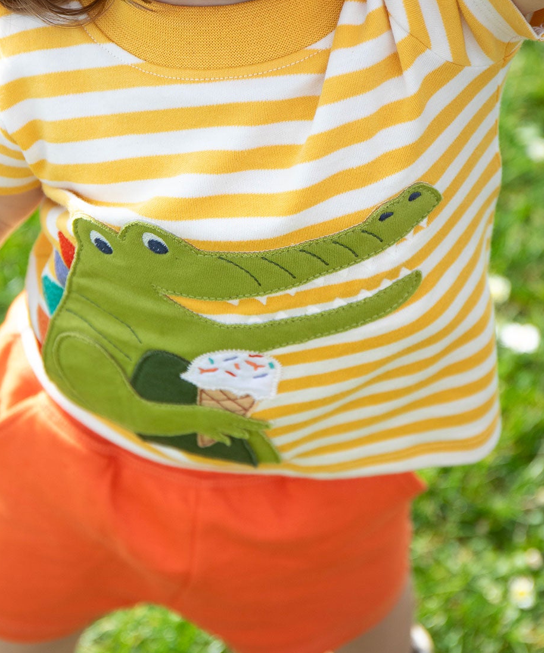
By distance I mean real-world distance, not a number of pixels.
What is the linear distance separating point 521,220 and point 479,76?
142 cm

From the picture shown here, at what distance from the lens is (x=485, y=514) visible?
7.12 ft

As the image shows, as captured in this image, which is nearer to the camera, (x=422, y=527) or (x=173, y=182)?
(x=173, y=182)

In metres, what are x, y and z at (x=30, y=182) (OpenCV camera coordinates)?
(-0.27, -0.16, 1.30)

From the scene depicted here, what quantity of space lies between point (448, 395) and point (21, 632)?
694 mm

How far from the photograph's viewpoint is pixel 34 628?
163cm

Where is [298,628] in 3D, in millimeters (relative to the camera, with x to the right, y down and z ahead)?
(36, 415, 1615)

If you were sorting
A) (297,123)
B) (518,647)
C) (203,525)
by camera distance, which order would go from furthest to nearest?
(518,647)
(203,525)
(297,123)

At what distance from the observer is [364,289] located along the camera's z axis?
4.01 feet

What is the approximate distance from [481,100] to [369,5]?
0.16 m

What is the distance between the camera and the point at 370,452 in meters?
1.42

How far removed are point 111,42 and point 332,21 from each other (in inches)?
8.8

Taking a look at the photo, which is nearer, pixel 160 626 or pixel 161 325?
pixel 161 325

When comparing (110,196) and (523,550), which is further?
(523,550)

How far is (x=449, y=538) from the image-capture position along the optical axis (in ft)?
7.07

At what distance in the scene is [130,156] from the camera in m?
1.16

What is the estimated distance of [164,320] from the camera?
1.25m

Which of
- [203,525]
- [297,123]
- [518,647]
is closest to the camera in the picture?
[297,123]

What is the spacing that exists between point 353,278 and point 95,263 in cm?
28

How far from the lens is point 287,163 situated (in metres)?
1.14

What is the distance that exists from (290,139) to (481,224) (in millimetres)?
313

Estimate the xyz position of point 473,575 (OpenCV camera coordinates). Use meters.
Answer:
(0.36, 0.44, 2.10)

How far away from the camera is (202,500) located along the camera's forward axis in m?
1.45
